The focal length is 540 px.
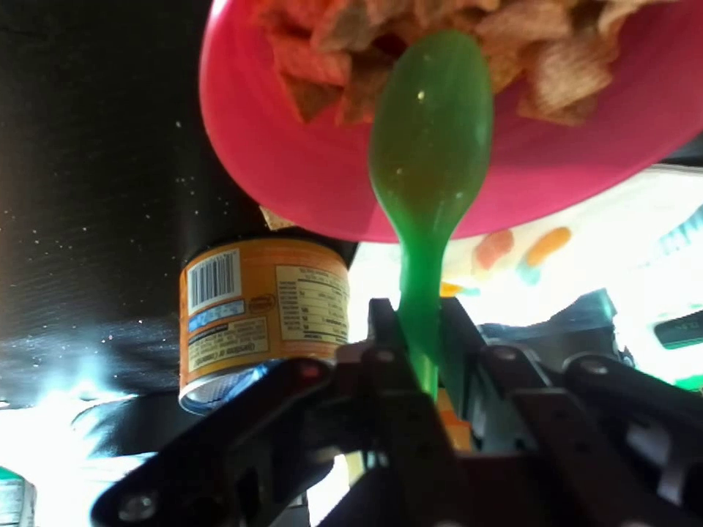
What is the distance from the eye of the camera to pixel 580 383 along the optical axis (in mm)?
119

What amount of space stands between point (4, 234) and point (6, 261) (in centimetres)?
2.3

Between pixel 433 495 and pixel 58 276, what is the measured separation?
22.9 cm

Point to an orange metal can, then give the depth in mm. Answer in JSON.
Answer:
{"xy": [264, 308], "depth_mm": 222}

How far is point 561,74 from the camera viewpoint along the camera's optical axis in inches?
5.65

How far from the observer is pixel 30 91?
0.153 metres

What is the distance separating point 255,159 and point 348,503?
0.343 feet

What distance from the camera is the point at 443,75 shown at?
0.131m

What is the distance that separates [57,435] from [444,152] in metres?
0.486

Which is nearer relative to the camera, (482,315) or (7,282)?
(7,282)

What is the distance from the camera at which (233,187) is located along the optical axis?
0.676ft

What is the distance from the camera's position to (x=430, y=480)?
3.14 inches

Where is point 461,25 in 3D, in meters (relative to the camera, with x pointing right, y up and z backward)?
(0.027, 0.059, -0.136)

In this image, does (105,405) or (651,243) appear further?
(105,405)

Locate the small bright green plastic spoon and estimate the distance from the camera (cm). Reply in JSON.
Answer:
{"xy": [426, 227], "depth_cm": 14.0}

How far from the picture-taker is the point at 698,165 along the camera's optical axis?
244mm

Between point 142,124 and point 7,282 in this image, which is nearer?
point 142,124

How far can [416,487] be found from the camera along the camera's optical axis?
0.078 m

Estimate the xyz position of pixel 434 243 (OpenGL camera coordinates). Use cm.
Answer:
(2.2, 0.5, -14.2)

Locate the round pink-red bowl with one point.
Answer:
[301,165]
